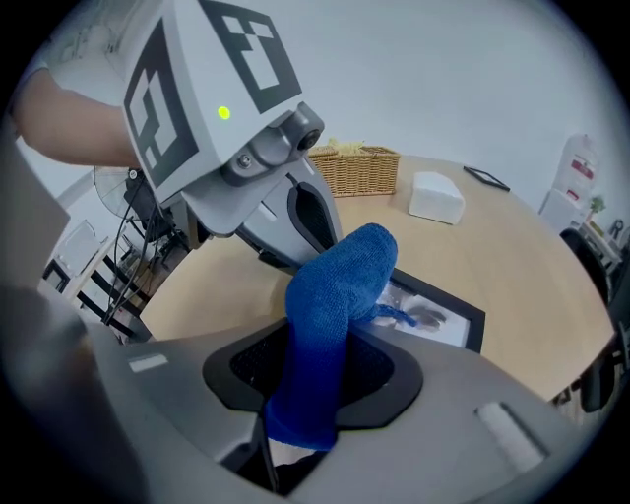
(1) i need the depth for the blue cloth at (335,294)
Answer in a sentence.
Solution: Its depth is about 87 mm.
(2) How far back from the lens is the point at (346,205)? Answer in a sentence.
Solution: I'd say 288 mm.
(3) the point at (279,242) vs the point at (182,280), which is further away
Answer in a sentence.
Solution: I think the point at (182,280).
(4) Please tell me whether the point at (256,275) or the point at (324,210) is farther from the camera. Answer in a sentence.
Solution: The point at (256,275) is further.
(5) How far is the point at (321,307) from me, looking through this camera? Tell me briefly.
Solution: About 83 mm from the camera.
(6) Camera-to-point at (436,333) range? Tell me briefly.
Solution: Approximately 96 mm.
